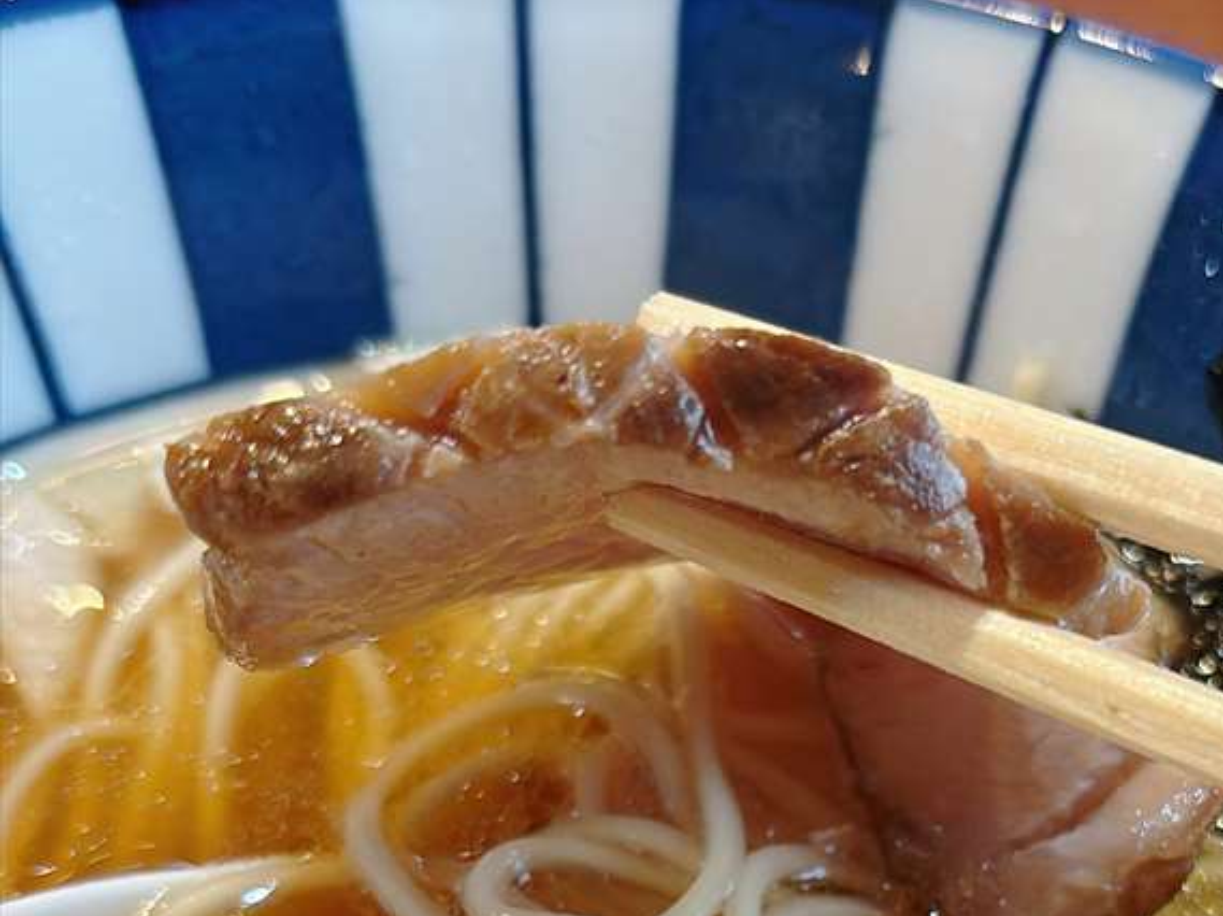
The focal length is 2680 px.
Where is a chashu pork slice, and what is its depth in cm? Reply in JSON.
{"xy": [753, 446], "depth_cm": 17.9}
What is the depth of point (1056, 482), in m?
0.19
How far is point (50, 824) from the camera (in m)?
0.22
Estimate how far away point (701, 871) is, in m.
0.21
